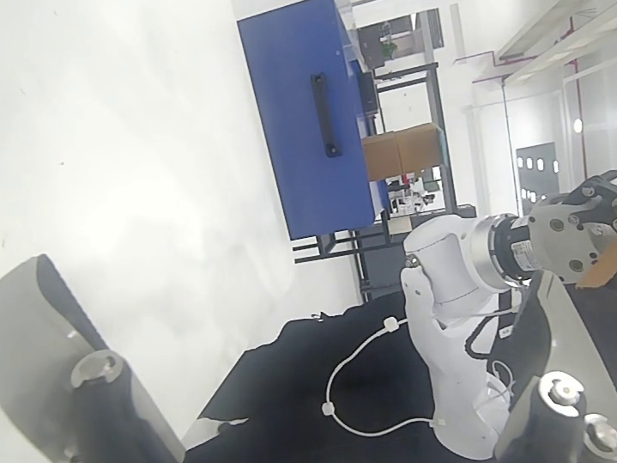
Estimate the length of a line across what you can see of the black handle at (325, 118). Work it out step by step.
True size ≈ 14.0 cm
Opposite edges: (316, 73), (334, 157)
Size in pixels = √((334 − 316)² + (157 − 73)²) = 86 px
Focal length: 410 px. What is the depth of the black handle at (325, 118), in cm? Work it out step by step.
Distance from the camera = focal length × true size / size in pixels = 410 × 14.0 / 86 = 66.7 cm
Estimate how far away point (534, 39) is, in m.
6.976
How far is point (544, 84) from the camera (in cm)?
710.2
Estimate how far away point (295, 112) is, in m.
0.700
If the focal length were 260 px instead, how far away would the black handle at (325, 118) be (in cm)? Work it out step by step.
Distance from the camera = focal length × true size / size in pixels = 260 × 14.0 / 86 = 42.3 cm
